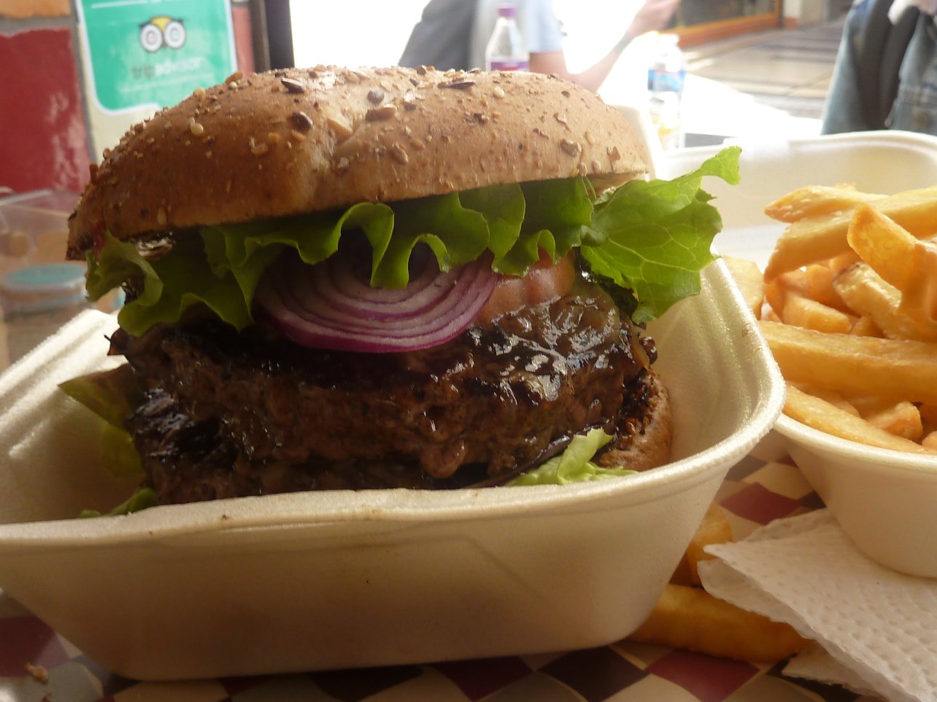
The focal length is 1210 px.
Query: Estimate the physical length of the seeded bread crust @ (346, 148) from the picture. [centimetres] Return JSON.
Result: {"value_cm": 10.4}
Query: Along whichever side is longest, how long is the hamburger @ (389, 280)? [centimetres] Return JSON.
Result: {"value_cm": 12.6}
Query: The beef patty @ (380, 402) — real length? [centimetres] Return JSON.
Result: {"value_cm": 10.8}
